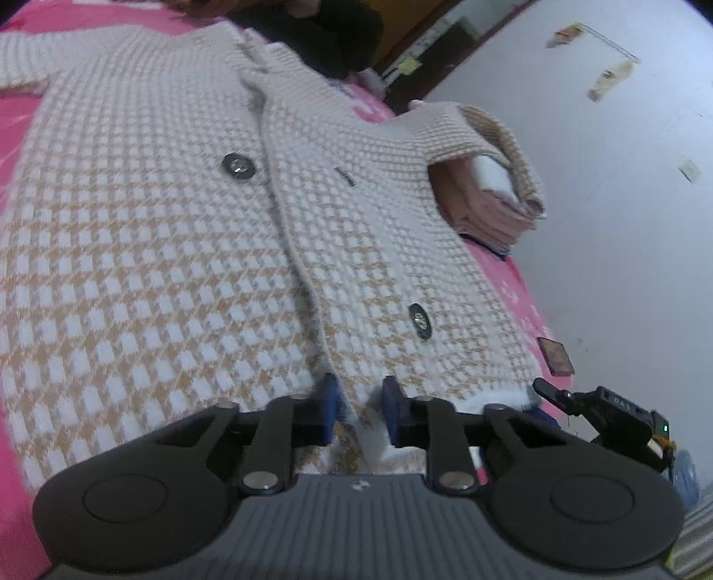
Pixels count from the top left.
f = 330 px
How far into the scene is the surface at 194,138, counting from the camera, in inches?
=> 8.3 in
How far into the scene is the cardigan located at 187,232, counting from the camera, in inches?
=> 6.4 in
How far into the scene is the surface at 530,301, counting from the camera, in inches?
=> 25.5 in
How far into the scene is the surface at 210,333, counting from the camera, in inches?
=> 5.6 in
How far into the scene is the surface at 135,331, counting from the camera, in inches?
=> 4.5 in
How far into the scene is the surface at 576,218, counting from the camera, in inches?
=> 44.3 in
